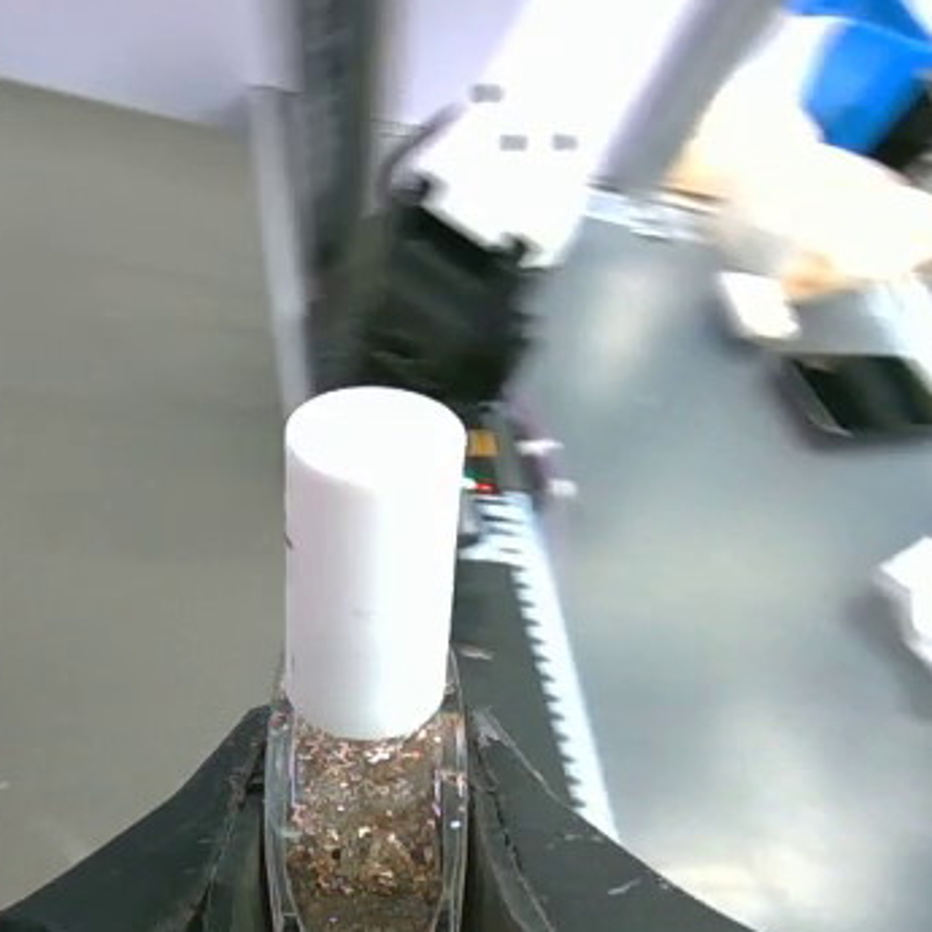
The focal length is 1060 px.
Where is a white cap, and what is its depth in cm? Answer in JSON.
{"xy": [376, 455], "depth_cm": 8.6}
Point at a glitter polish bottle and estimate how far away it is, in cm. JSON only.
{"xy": [368, 752], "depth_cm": 10.4}
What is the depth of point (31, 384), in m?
0.510
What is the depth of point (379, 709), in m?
0.102
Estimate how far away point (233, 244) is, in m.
0.623
